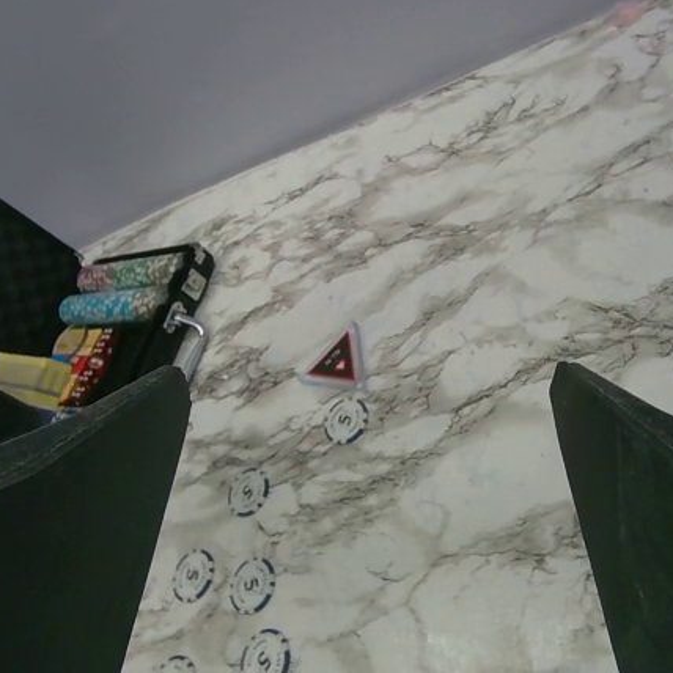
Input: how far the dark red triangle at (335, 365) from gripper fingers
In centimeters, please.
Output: 38.8 cm
